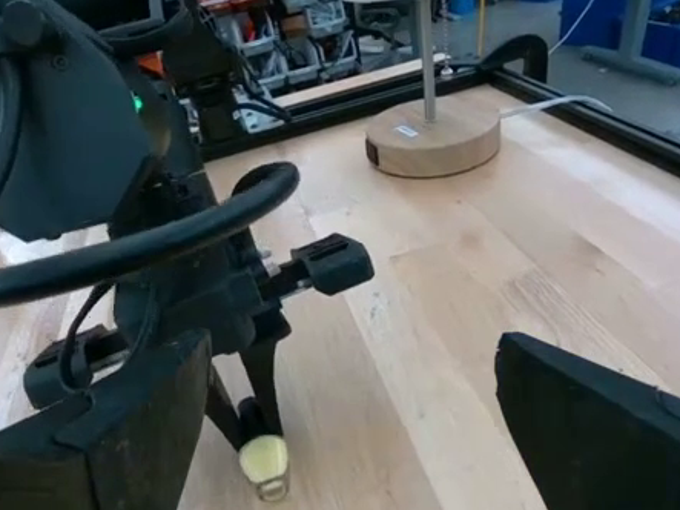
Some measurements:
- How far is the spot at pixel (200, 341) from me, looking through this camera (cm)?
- The depth is 9.6 cm.
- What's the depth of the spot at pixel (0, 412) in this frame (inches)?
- Approximately 13.0 in.
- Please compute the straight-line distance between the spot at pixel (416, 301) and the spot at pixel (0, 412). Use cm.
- Just about 30.7 cm.
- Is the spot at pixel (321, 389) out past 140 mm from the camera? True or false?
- True.
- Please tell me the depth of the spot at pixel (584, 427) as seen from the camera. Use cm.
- It's roughly 7.8 cm from the lens.
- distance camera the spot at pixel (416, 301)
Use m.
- 0.361 m from the camera.
